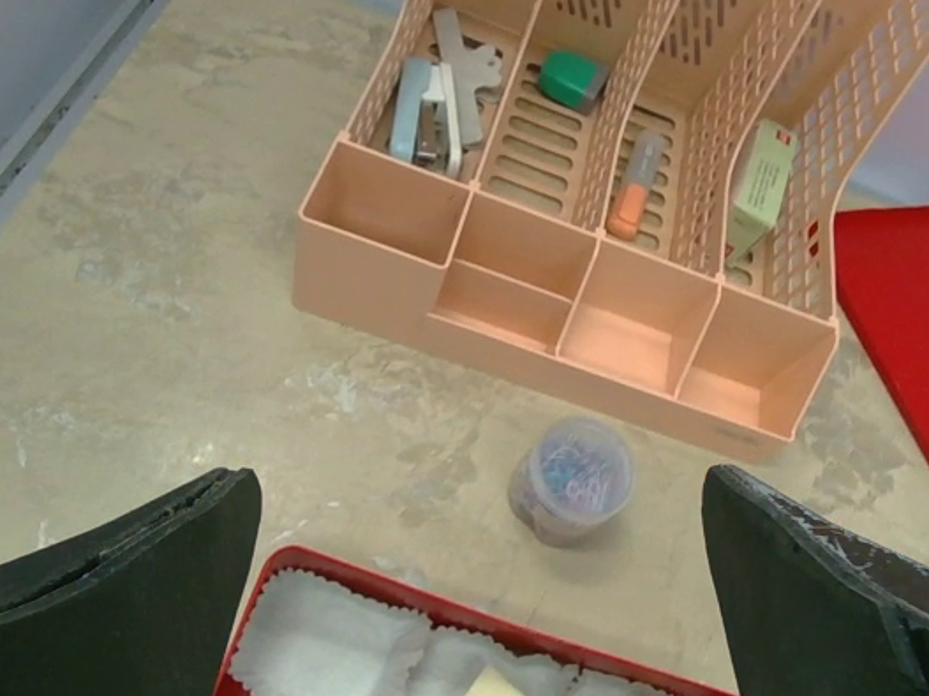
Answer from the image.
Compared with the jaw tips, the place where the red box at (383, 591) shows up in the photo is lower.
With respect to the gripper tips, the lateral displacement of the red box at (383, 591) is 5.7 centimeters left.
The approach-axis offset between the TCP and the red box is 8.3 centimeters.
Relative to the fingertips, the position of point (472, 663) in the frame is lower.
